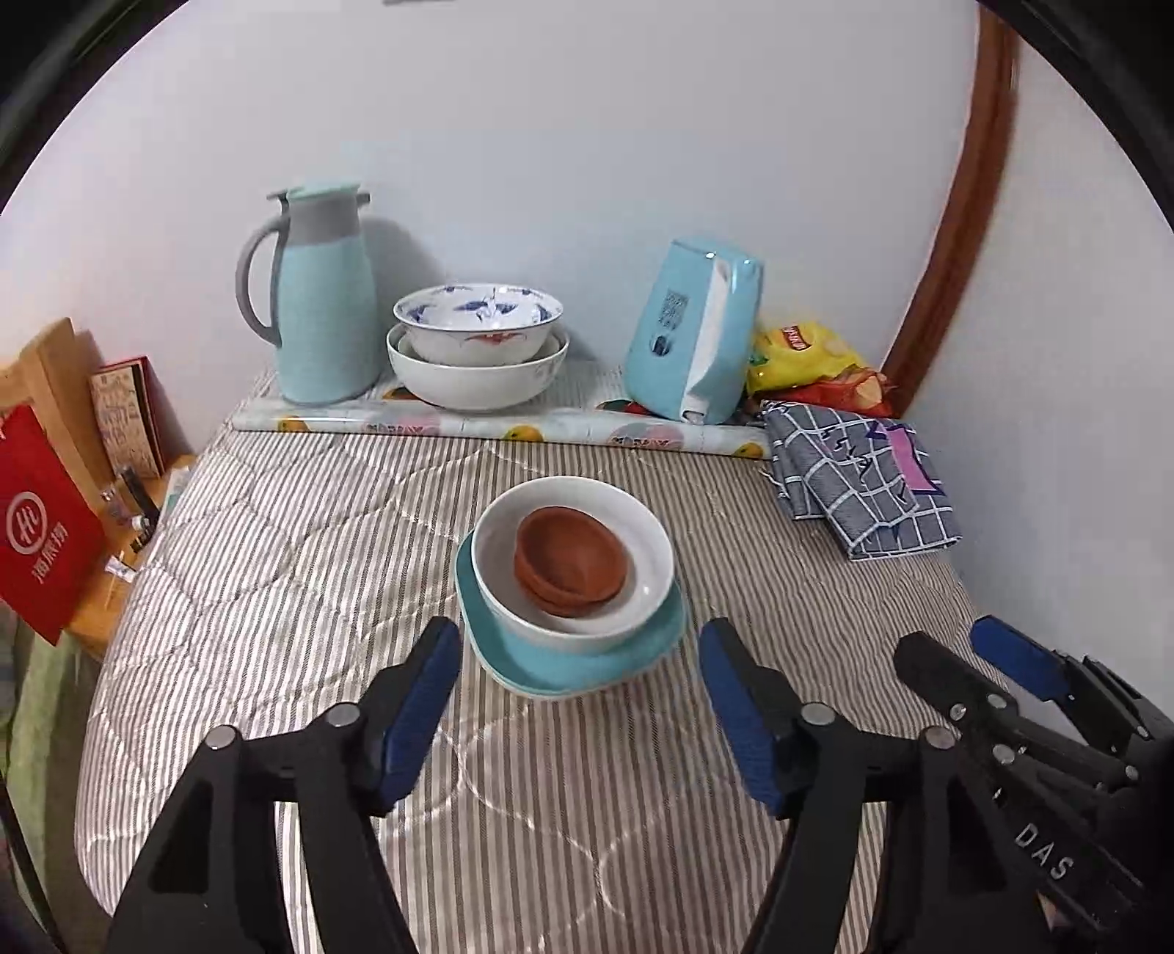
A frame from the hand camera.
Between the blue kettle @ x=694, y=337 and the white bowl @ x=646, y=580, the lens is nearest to the white bowl.
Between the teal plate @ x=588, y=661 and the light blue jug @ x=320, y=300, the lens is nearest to the teal plate.
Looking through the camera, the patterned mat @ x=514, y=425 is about 17.0 inches away.
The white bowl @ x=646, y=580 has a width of 4.7 inches.
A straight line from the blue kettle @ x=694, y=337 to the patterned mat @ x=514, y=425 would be 8.1 inches long.
